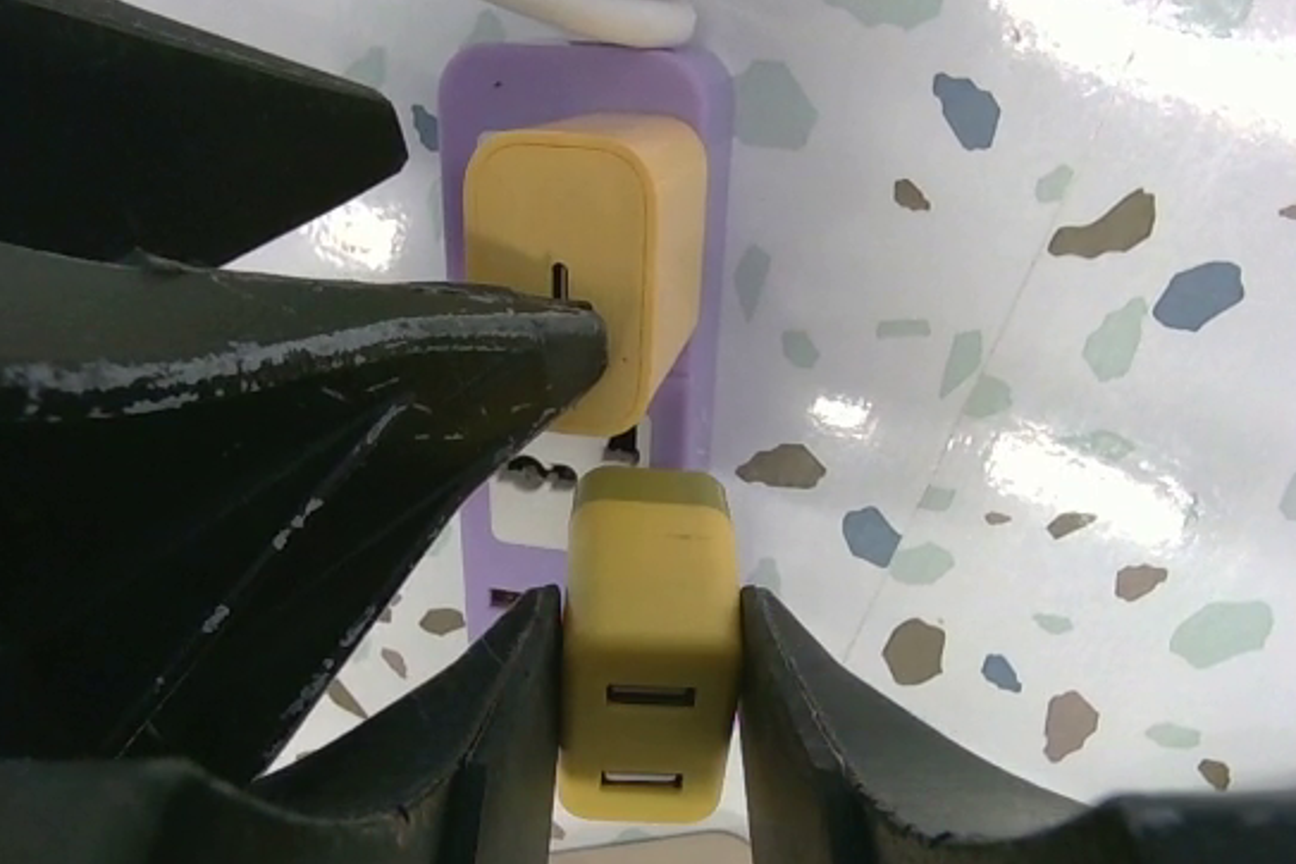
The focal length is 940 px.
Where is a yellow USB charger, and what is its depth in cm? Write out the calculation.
Pixel: (652, 588)
Edges: (646, 822), (658, 472)
Apparent size = sqrt((658 - 646)^2 + (822 - 472)^2) = 350 px
Actual size ≈ 5.4 cm
Distance from the camera = focal length * actual size / apparent size = 940 * 5.4 / 350 = 14.5 cm
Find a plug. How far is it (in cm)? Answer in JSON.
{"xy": [583, 206], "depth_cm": 12.6}
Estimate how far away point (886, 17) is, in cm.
17.1
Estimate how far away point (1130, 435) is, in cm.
19.3
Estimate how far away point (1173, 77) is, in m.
0.165
